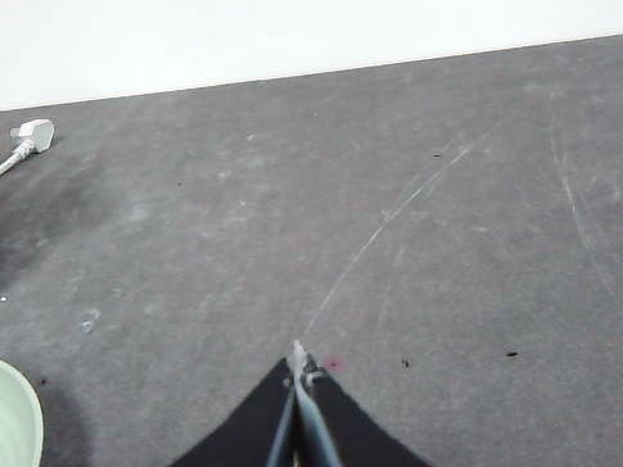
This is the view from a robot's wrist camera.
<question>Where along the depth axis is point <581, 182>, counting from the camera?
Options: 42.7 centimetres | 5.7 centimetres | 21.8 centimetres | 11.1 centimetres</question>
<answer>42.7 centimetres</answer>
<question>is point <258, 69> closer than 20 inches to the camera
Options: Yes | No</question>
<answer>No</answer>
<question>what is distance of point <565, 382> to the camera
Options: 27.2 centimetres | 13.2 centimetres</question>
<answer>27.2 centimetres</answer>
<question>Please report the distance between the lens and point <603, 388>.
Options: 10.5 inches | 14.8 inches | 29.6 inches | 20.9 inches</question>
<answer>10.5 inches</answer>
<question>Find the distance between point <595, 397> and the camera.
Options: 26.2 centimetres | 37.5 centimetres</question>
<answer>26.2 centimetres</answer>
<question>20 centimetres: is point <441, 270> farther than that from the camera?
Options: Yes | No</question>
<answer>Yes</answer>
